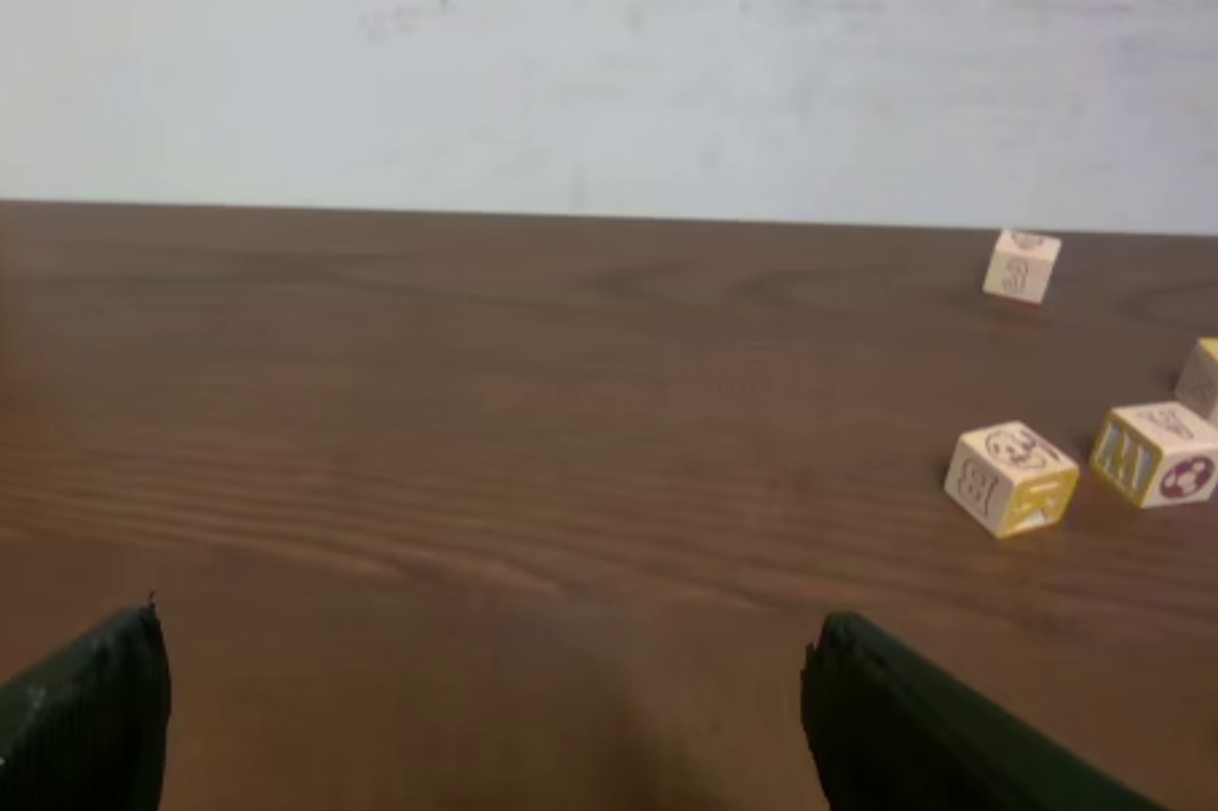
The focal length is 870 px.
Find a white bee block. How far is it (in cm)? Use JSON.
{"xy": [1026, 252], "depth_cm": 47.6}
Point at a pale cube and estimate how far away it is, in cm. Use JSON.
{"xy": [1163, 453], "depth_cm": 33.0}
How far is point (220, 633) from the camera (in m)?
0.312
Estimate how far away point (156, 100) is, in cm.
62.4
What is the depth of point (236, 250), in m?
0.591
